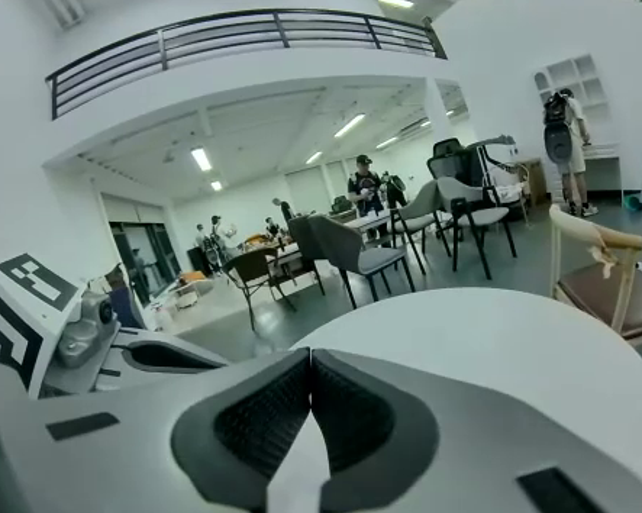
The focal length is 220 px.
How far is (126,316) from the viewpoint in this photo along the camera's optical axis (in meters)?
1.057

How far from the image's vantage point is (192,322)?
2.887m

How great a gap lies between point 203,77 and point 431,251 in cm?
332.6

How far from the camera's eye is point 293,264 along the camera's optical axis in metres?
2.833

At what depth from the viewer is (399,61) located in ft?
8.668

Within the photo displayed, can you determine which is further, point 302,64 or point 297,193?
point 297,193

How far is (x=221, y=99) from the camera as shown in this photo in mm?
2090

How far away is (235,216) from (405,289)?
15.437 ft

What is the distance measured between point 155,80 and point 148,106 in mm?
332

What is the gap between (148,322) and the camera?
2.888 metres

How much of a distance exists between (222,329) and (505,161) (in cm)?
415.7

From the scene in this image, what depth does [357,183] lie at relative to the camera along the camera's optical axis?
3.117 m

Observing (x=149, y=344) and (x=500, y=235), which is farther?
(x=500, y=235)

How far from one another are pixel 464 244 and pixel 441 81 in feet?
10.488

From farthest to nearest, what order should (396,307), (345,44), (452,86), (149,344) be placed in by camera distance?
(452,86) > (345,44) > (396,307) > (149,344)

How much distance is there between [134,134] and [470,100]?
5.691m

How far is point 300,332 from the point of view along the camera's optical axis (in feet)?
5.737

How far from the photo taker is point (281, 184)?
5531mm

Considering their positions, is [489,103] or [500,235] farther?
[489,103]

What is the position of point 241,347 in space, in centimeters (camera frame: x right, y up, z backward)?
(-69.4, -80.9, -180.6)

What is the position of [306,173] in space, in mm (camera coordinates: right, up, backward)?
(-385, 2273, -5713)

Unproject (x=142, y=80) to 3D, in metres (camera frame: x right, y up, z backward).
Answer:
(-1.976, 1.938, -1.560)

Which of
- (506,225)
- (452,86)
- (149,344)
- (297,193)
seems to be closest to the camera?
(149,344)
